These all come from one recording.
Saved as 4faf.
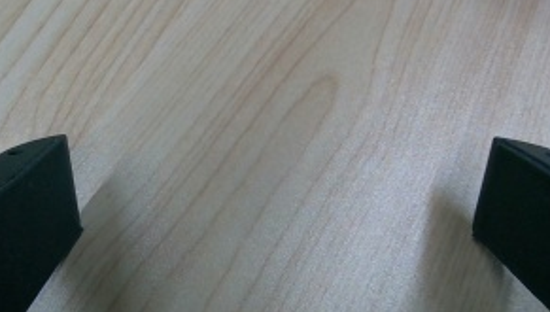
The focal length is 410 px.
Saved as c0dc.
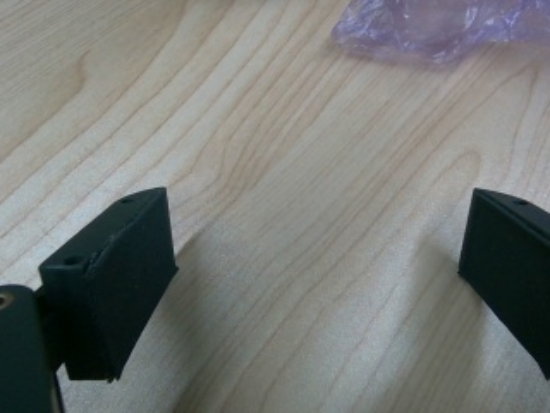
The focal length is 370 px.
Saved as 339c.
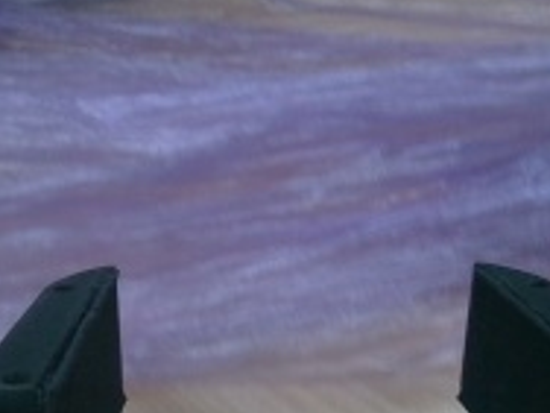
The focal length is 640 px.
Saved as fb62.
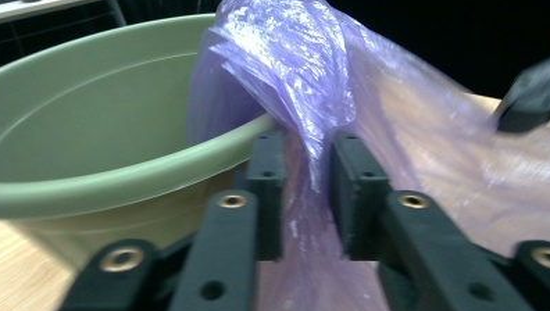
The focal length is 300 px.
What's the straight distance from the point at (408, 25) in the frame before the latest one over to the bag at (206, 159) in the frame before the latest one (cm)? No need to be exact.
11
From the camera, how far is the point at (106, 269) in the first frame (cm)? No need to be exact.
9
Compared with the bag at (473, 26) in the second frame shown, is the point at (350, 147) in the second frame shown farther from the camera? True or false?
False
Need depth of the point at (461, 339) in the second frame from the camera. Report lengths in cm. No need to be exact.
9
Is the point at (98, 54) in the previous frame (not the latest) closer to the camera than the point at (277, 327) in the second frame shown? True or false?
False
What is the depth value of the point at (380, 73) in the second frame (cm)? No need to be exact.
13
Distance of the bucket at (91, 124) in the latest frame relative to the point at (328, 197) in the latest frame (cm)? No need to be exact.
23
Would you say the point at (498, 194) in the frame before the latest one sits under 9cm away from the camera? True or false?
False
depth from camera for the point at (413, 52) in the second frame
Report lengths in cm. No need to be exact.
14
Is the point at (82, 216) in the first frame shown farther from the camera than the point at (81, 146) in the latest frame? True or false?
False
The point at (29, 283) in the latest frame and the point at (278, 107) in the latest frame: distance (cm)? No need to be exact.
34
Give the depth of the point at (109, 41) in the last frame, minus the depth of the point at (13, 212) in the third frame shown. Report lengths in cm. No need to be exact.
8
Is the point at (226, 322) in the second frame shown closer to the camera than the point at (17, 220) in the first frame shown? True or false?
False
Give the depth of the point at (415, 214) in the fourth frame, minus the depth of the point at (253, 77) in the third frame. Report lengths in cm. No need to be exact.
-15
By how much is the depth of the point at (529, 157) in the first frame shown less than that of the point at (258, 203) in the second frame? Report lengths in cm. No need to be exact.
3
